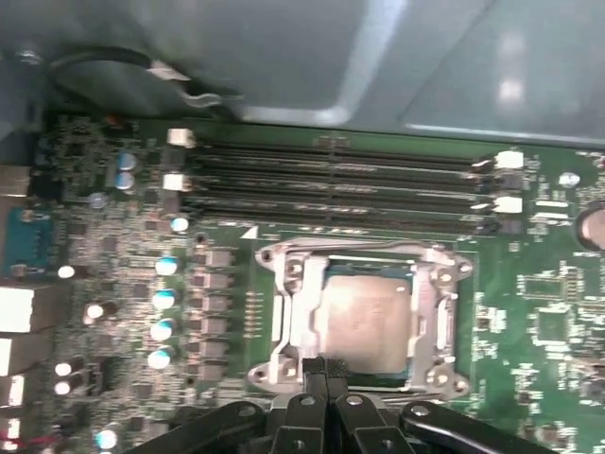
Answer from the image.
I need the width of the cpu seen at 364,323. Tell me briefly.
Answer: 44mm or so.
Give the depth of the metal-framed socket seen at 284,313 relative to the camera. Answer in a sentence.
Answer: It's roughly 175mm from the lens.
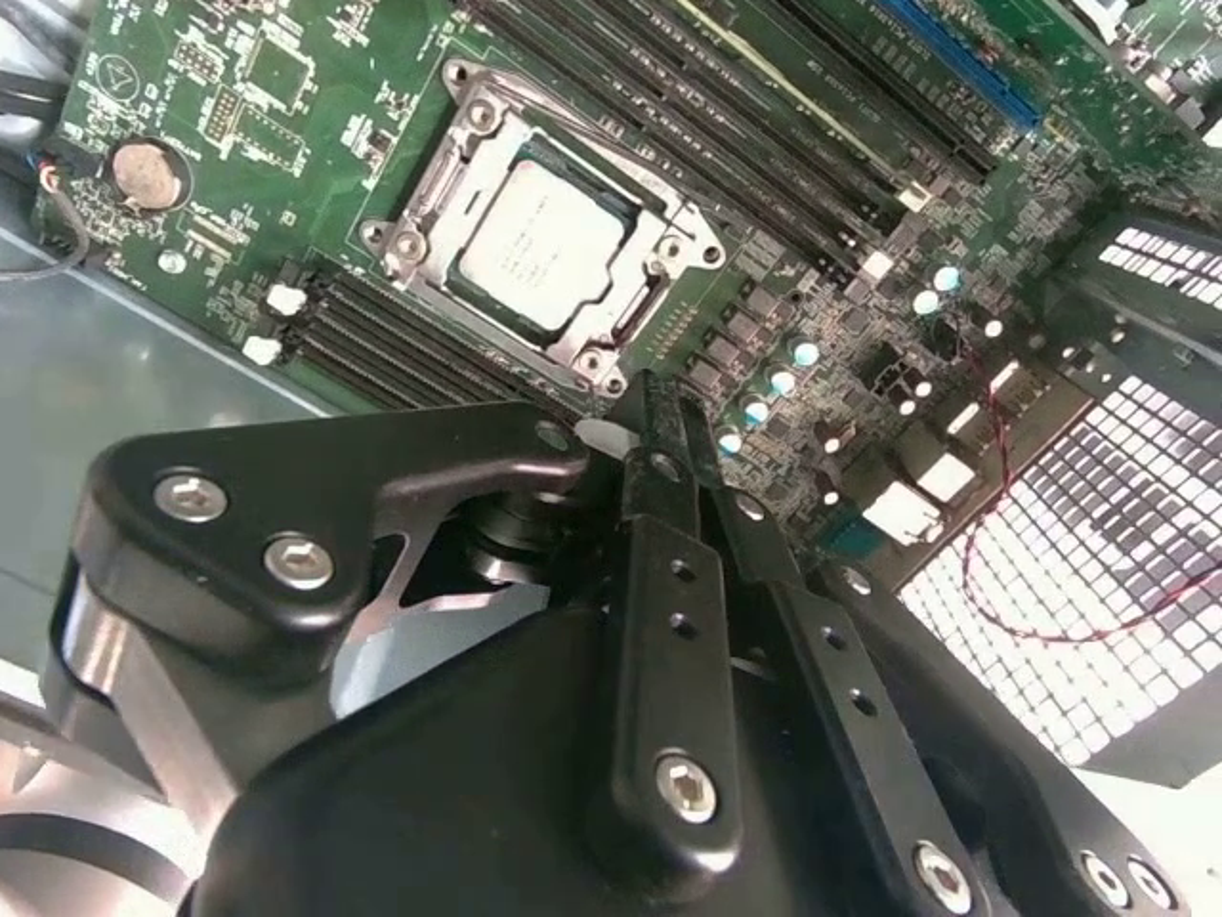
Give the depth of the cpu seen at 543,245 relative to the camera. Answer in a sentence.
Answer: It's roughly 242mm from the lens.
